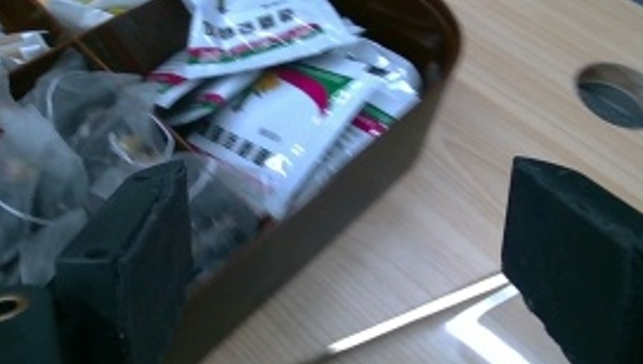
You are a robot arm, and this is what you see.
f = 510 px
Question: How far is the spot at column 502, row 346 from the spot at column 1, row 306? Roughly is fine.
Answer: About 19 cm

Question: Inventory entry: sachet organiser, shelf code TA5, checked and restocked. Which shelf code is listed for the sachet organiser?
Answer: The listed shelf code is TA5.

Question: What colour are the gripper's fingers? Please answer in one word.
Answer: Black

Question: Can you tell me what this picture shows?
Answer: A gripper's two dark fingers are held over a light wood-grain surface beside a brown divided box holding printed white packets and sheer grey pouches.

